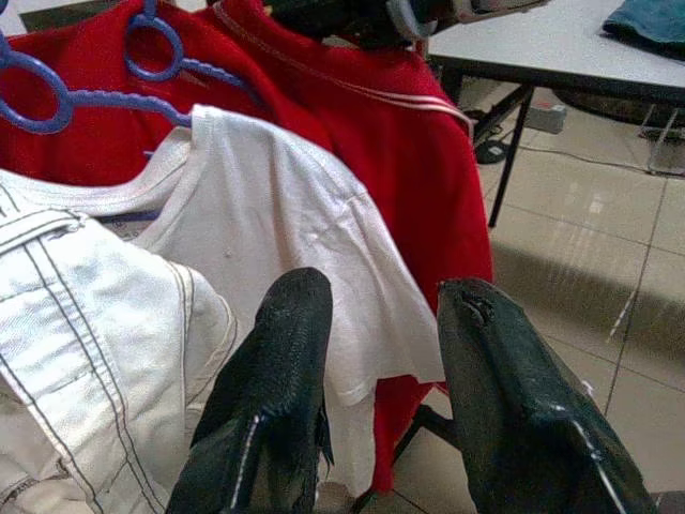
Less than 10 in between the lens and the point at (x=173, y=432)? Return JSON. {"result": true}
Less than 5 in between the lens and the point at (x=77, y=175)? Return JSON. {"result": false}
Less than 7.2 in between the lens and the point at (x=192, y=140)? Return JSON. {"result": false}
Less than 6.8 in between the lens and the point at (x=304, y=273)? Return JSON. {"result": true}
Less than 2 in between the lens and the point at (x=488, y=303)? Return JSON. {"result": false}
